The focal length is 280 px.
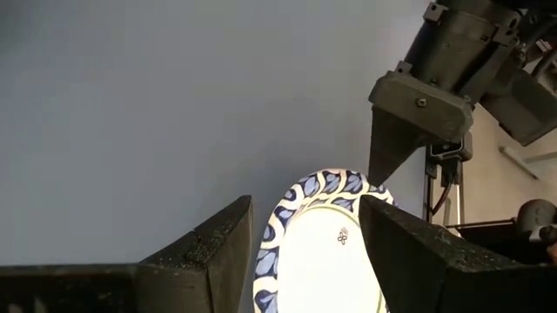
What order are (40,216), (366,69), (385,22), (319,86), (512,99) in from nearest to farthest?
(40,216), (512,99), (319,86), (366,69), (385,22)

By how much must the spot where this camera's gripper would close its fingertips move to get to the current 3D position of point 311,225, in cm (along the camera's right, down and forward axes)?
(1.9, 4.6, 16.8)

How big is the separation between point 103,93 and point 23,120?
0.052 metres

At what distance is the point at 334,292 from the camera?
0.272 m

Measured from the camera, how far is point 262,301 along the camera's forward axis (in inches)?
8.02

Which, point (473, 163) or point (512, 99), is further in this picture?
point (473, 163)

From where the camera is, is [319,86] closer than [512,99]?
No

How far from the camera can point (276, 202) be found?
0.271 meters

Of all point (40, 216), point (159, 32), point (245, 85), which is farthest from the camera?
point (245, 85)

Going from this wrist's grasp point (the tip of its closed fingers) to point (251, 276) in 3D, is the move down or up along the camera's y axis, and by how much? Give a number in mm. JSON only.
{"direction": "down", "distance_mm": 84}

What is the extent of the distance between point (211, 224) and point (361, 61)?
38.8 cm

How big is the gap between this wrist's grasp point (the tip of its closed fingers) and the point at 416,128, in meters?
0.099

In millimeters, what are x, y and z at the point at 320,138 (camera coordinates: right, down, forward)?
(45, -24, 323)

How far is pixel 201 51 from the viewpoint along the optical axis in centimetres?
27.1

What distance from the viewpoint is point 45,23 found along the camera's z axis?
208 mm

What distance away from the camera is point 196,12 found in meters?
0.280

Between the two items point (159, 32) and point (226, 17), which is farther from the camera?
point (226, 17)

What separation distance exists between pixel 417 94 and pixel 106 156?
0.215 metres

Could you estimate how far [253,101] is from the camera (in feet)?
0.944

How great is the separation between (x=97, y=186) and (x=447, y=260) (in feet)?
0.710

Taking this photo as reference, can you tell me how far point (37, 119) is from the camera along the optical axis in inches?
7.49

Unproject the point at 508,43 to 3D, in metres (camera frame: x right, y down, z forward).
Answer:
(0.147, -0.075, 0.180)

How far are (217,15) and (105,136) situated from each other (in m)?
0.170

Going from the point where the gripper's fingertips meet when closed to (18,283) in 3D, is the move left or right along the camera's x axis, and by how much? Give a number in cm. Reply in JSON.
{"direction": "left", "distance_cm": 4.2}

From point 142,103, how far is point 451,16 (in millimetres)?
234

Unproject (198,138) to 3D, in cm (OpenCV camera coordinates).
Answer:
(-7.2, -1.8, 24.6)

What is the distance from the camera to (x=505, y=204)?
2.578m
